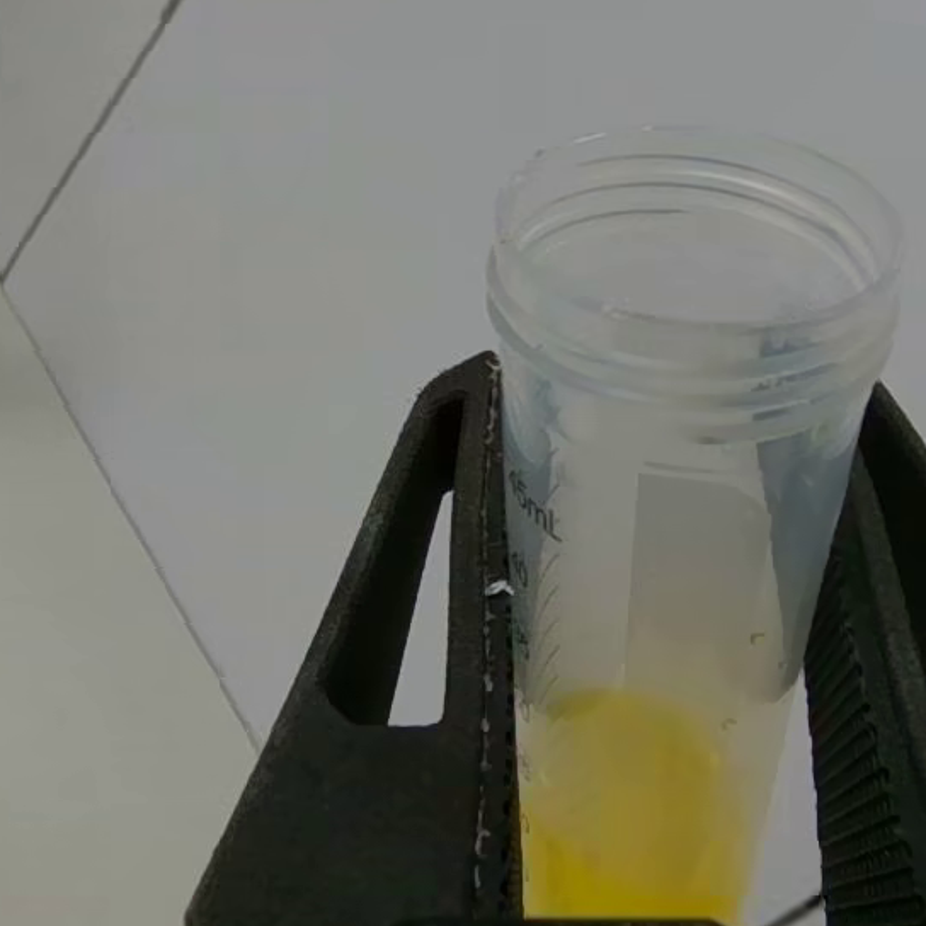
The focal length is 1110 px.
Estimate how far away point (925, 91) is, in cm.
29.1
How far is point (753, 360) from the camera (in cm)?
8.7
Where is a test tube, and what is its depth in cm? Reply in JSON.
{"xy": [634, 336], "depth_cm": 8.7}
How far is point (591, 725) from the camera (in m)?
0.11
